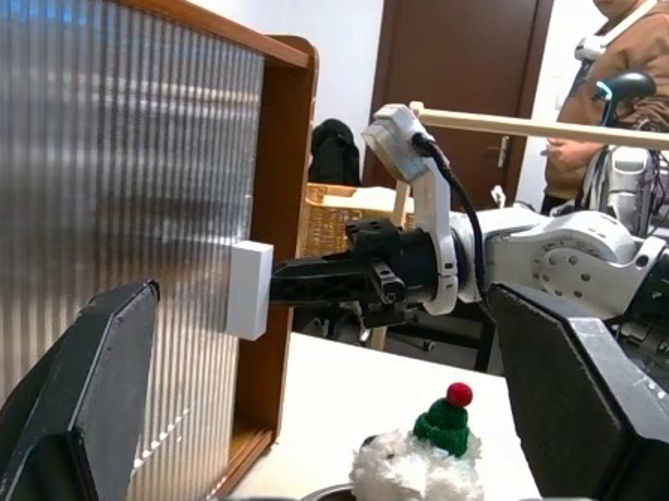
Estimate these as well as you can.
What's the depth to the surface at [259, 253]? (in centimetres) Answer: Estimated at 34.4 cm.
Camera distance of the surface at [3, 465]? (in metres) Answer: Looks like 0.062 m.
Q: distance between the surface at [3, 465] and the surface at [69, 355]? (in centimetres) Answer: It comes to 1.7 cm.
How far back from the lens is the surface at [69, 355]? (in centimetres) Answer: The surface at [69, 355] sits about 7.5 cm away.
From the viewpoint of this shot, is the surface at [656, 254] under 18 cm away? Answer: no
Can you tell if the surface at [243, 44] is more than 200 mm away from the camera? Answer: yes
